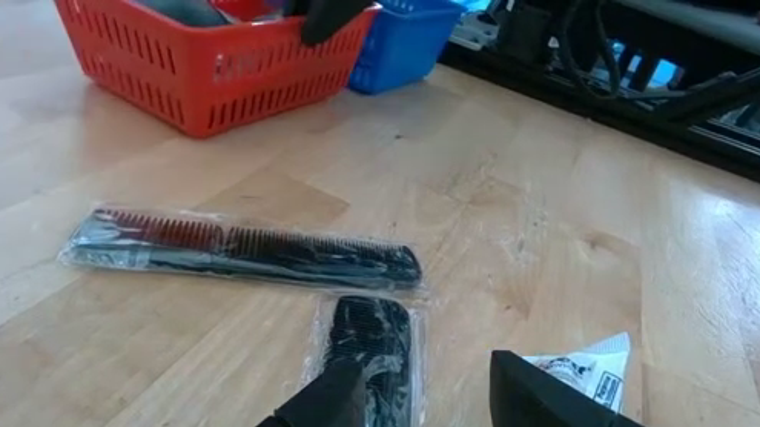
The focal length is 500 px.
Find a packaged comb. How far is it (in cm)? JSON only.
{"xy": [212, 244], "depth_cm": 18.8}
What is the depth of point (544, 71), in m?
0.44
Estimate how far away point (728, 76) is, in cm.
38.9
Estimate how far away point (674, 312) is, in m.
0.23
